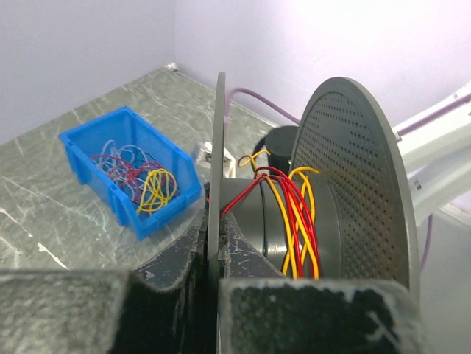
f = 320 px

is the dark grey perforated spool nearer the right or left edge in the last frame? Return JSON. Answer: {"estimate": "right"}
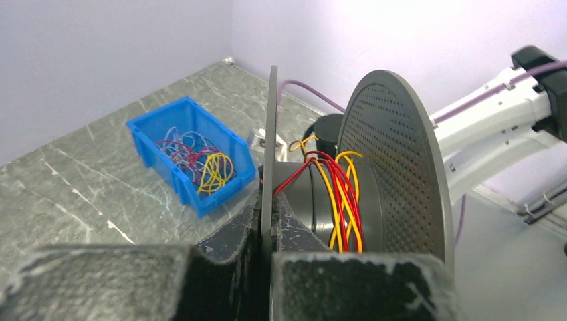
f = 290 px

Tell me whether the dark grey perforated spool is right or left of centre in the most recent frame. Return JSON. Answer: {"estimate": "right"}
